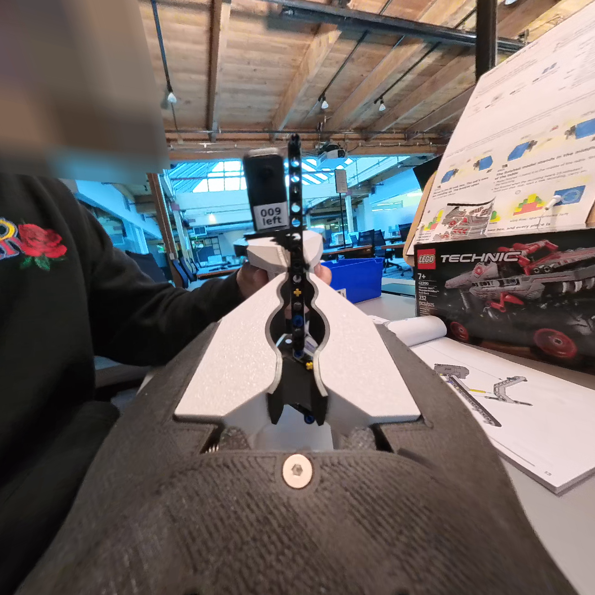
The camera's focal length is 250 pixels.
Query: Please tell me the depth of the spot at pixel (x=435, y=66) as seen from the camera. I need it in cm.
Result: 408.5 centimeters
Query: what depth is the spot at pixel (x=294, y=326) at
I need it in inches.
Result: 5.4 inches
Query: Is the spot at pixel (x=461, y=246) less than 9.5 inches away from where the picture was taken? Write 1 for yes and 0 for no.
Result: 0
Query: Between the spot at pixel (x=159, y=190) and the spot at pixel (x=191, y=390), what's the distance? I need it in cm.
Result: 579.6 centimeters
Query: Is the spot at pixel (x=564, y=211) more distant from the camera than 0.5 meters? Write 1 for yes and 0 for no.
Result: 0
